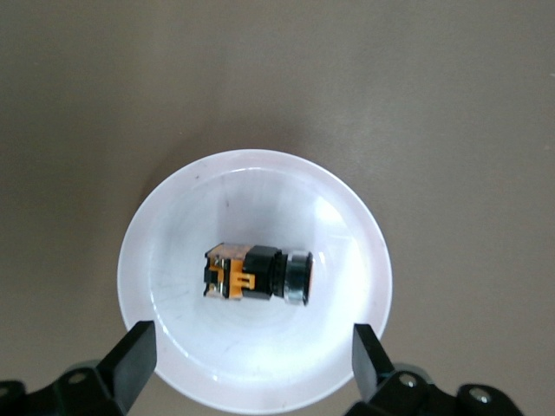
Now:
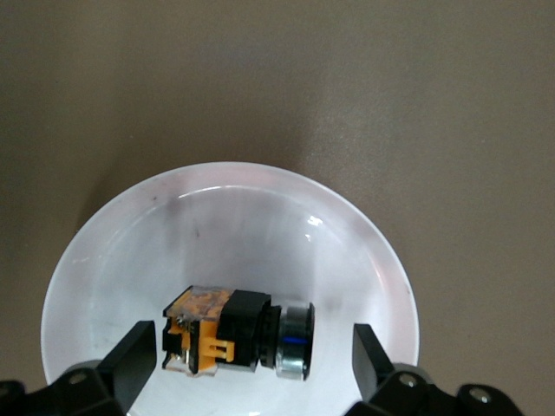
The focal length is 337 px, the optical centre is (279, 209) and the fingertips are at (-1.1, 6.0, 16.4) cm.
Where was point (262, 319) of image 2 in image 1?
[274, 262]
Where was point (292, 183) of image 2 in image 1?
[297, 165]
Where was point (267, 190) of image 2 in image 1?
[279, 171]
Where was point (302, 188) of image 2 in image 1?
[304, 169]
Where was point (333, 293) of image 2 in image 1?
[327, 246]
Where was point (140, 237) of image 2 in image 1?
[186, 206]
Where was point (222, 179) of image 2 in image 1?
[246, 163]
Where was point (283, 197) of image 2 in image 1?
[291, 176]
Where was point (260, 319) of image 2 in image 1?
[273, 261]
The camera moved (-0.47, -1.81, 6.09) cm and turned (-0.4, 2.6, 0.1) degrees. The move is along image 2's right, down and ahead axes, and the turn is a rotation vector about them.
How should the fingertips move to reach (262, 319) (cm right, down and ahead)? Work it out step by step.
Same point in image 1: (274, 262)
Lens distortion: small
Corrected for the turn = (274, 262) rotated by (0.4, -2.6, -0.1) degrees = (259, 260)
Parallax in y = 260 - 319 = -59 px
Pixels from centre = 260 - 209 = 51 px
Depth = (focal length · move down - pixels from centre · move ahead) / parallax = (337 · (-1.81) - 51 · 6.09) / (-59) = (-609.97 - 310.59) / (-59) = -920.56 / (-59) = 15.6 cm
Right of the camera = (x - centre x) · depth / focal length = (262 - 279) · 15.6 / 337 = -0.8 cm
Down from the camera = (y - centre y) · depth / focal length = (319 - 209) · 15.6 / 337 = 5.1 cm
From the fingertips = (right, down, depth) - fingertips = (-0.8, 5.1, 15.6) - (-1.1, 6.0, 16.4) = (0.3, -0.9, -0.8) cm
Between the fingers? yes
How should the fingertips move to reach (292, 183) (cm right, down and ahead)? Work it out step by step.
Same point in image 1: (297, 165)
Lens distortion: small
Corrected for the turn = (297, 165) rotated by (0.4, -2.6, -0.1) degrees = (282, 163)
Parallax in y = 163 - 183 = -20 px
Pixels from centre = 163 - 209 = -46 px
Depth = (focal length · move down - pixels from centre · move ahead) / parallax = (337 · (-1.81) - (-46) · 6.09) / (-20) = (-609.97 - (-280.14)) / (-20) = -329.83 / (-20) = 16.5 cm
Right of the camera = (x - centre x) · depth / focal length = (292 - 279) · 16.5 / 337 = 0.6 cm
Down from the camera = (y - centre y) · depth / focal length = (183 - 209) · 16.5 / 337 = -1.3 cm
From the fingertips = (right, down, depth) - fingertips = (0.6, -1.3, 16.5) - (-1.1, 6.0, 16.4) = (1.7, -7.3, 0.1) cm
Between the fingers? no
